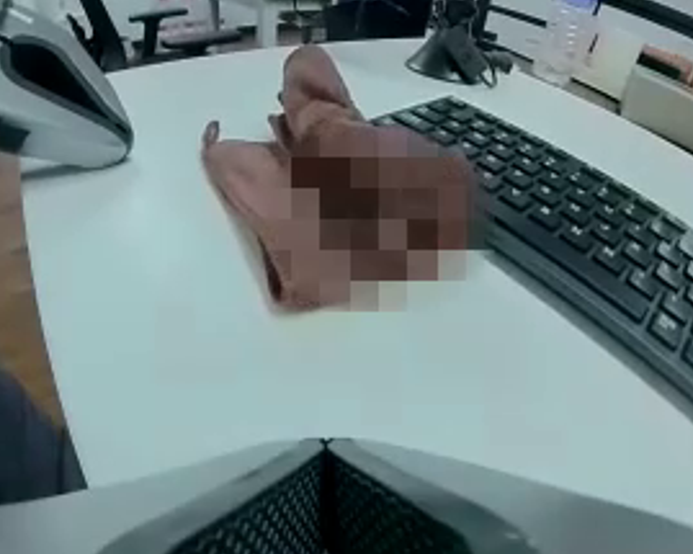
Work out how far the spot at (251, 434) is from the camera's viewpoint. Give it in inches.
4.6
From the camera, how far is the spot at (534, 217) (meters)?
0.190
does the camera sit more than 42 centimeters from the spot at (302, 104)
No.
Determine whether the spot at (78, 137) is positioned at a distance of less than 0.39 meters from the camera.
Yes.
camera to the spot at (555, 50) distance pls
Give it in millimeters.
500
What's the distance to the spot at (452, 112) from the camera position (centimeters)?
27.4
